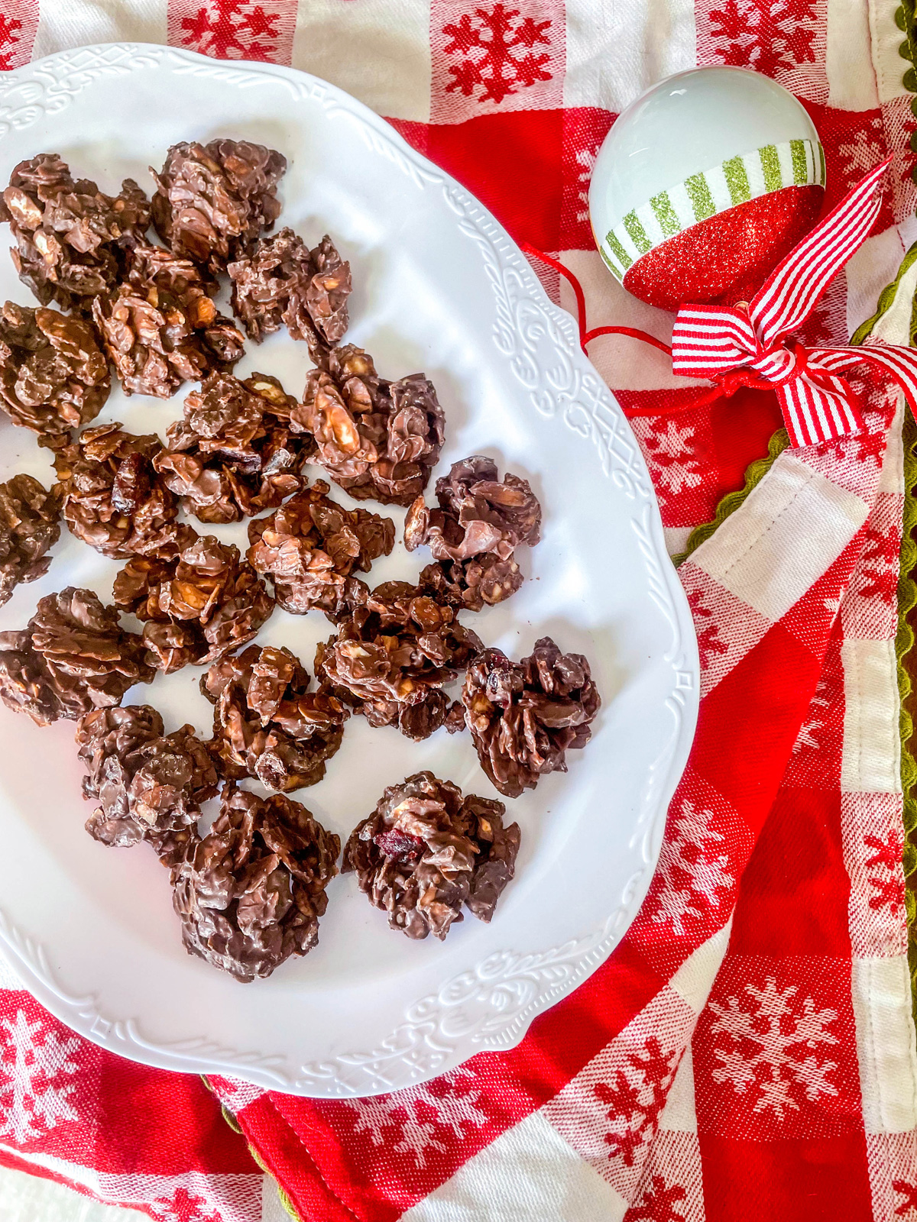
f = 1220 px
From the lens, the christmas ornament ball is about 14.7 inches away.
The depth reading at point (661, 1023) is 16.0 inches.
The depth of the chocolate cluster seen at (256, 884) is 15.2 inches.
